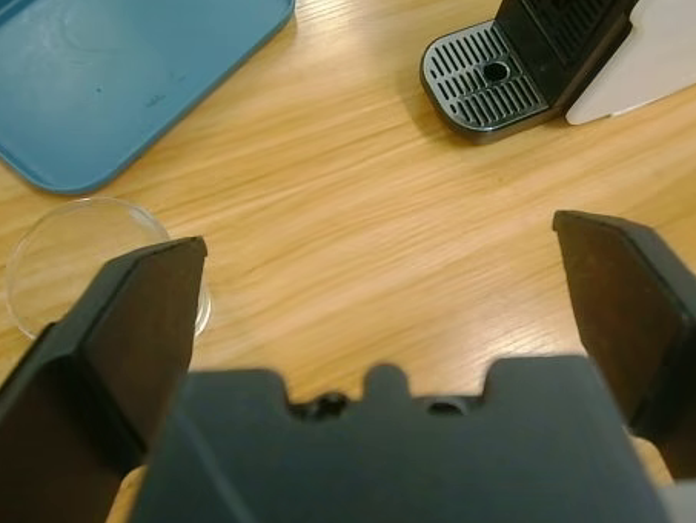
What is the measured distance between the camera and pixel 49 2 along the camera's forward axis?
35.0 cm

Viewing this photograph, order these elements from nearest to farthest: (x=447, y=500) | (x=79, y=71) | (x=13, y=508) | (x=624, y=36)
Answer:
(x=447, y=500)
(x=13, y=508)
(x=624, y=36)
(x=79, y=71)

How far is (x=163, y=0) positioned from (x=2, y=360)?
275 millimetres

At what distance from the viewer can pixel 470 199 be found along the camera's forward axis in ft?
1.068

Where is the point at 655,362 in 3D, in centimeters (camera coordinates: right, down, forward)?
(5.3, 1.7, 7.5)

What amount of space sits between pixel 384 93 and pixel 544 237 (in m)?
0.160

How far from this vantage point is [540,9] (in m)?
0.295

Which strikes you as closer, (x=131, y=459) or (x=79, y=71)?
(x=131, y=459)

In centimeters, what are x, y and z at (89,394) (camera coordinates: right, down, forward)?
(-4.3, 2.2, 7.8)

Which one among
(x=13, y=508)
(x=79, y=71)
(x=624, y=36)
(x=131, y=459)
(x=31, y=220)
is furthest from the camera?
(x=79, y=71)

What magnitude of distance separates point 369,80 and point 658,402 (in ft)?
1.051

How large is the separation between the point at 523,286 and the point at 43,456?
29.0cm

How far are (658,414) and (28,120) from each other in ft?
1.263

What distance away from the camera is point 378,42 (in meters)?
0.361

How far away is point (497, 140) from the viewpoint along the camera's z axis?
33.5cm

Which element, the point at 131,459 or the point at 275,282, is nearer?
the point at 131,459

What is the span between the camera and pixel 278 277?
0.301 m

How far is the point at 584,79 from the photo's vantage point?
0.298 m

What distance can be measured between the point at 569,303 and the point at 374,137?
18.2cm

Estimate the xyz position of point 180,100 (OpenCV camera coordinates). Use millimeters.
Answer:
(-118, -114, 333)

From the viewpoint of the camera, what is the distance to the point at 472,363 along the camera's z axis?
0.291 m

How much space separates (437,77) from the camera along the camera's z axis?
1.062 ft

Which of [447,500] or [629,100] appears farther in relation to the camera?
[629,100]
